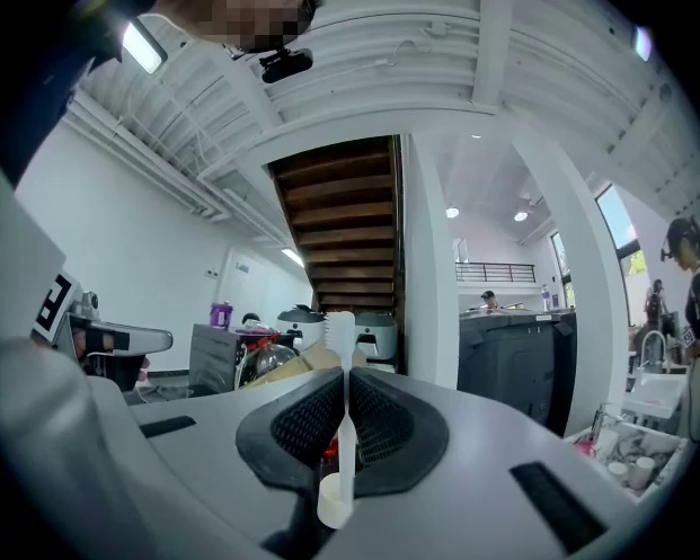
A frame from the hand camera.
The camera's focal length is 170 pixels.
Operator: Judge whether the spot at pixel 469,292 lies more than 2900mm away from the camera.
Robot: Yes.
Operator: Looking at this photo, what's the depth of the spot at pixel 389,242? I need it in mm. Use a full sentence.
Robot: The spot at pixel 389,242 lies at roughly 1939mm from the camera.
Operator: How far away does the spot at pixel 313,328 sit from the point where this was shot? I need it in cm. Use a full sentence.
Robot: Measured from the camera, the spot at pixel 313,328 is 155.7cm away.
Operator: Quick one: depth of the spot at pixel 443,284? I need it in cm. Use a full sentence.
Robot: The distance between the lens and the spot at pixel 443,284 is 69.1cm.
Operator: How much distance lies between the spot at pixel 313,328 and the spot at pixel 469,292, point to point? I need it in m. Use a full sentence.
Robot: A straight line from the spot at pixel 313,328 to the spot at pixel 469,292 would be 6.469m long.
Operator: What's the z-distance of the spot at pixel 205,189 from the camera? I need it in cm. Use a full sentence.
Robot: The distance between the lens and the spot at pixel 205,189 is 151.5cm.
